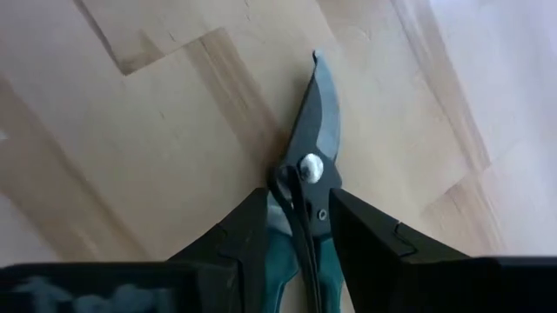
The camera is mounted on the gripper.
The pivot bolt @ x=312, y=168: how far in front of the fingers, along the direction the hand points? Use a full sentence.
The fingertips would draw even with the pivot bolt @ x=312, y=168 after a forward move of 0.5 inches.
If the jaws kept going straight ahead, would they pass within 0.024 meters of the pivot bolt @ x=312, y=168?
Yes
